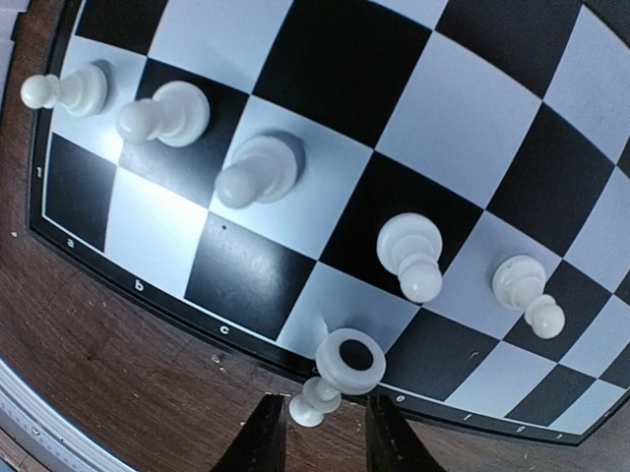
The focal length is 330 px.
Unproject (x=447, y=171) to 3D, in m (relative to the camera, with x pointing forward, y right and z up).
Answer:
(0.074, 0.030, 0.015)

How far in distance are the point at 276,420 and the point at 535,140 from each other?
0.098 metres

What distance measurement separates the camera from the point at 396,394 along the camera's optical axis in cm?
10.2

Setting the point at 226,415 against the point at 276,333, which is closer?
the point at 276,333

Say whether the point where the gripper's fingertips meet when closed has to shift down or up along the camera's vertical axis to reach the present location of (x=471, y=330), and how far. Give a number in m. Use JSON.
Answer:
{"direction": "up", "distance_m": 0.025}

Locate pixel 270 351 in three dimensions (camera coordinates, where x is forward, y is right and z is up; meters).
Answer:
(0.100, -0.016, -0.037)

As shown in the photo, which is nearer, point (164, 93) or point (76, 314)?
point (164, 93)

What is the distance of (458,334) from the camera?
91 mm

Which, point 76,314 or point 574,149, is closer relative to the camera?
point 574,149

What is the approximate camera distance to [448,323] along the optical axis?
3.52 inches

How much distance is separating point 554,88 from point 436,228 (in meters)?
0.048

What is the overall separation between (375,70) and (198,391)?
14.8 centimetres

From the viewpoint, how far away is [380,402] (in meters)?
0.086

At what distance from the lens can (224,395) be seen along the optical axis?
136 millimetres

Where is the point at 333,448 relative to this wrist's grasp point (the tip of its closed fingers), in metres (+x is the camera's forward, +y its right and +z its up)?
(0.052, 0.005, -0.054)

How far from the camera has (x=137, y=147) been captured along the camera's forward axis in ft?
0.261

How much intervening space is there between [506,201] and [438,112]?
0.093ft

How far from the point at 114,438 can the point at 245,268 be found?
206mm

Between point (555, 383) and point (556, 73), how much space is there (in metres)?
0.108

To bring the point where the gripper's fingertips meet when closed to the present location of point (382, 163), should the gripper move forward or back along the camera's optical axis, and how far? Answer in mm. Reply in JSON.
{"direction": "back", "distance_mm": 17}

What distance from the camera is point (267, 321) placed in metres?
0.095

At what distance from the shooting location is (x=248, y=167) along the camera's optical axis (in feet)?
0.198

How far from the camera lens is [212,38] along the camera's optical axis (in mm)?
68

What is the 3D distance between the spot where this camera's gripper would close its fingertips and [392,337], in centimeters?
3.1

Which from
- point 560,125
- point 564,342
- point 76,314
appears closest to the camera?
point 560,125

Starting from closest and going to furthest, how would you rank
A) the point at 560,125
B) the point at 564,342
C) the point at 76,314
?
1. the point at 560,125
2. the point at 564,342
3. the point at 76,314

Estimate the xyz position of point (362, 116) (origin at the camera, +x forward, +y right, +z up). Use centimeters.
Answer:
(7.2, 1.0, 2.6)
